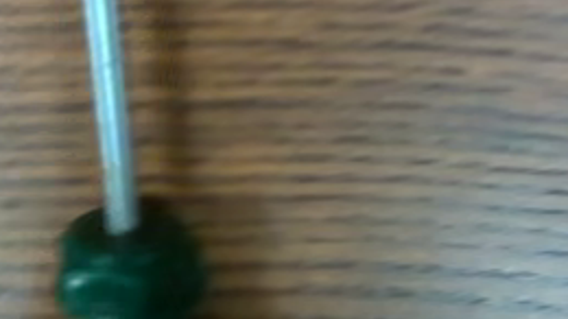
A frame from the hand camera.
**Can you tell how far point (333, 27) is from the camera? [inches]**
2.8 inches

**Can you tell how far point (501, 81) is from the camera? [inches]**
3.0 inches

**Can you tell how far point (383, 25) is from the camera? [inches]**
2.8 inches

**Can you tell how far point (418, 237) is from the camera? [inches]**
3.3 inches

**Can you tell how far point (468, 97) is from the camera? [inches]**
3.0 inches

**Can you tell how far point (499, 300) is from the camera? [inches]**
3.5 inches

